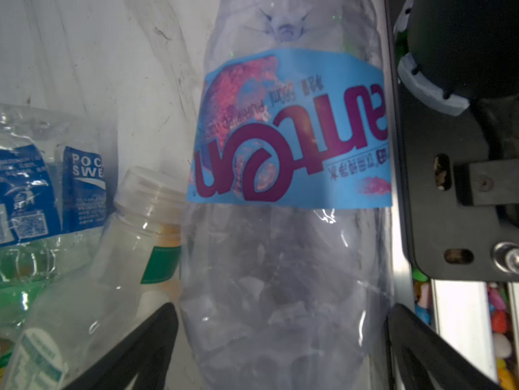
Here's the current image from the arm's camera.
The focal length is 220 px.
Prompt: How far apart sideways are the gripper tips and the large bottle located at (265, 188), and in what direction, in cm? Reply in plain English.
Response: That's 0.8 cm to the left.

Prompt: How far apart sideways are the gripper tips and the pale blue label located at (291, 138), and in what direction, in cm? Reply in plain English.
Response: That's 0.2 cm to the right.

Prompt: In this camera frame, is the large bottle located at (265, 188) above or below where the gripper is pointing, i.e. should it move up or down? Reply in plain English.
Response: Move the hand up.

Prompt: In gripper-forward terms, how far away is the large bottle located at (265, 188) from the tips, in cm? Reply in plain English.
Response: Roughly 1.2 cm ahead of the tips.

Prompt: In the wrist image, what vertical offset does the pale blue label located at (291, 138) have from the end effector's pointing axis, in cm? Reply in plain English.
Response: Jog 6.8 cm up.

